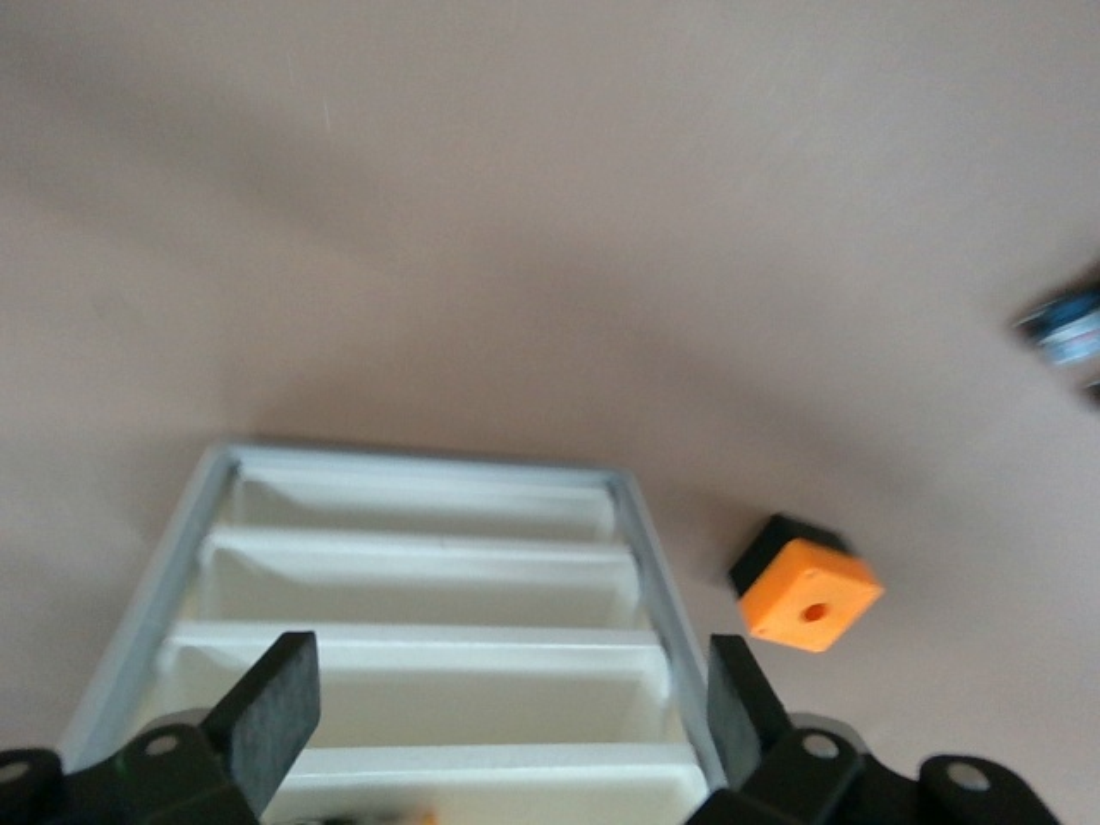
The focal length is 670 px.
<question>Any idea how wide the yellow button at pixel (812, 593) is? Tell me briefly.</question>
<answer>8.9 cm wide.</answer>
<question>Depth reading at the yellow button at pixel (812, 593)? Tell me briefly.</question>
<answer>About 49.3 cm.</answer>
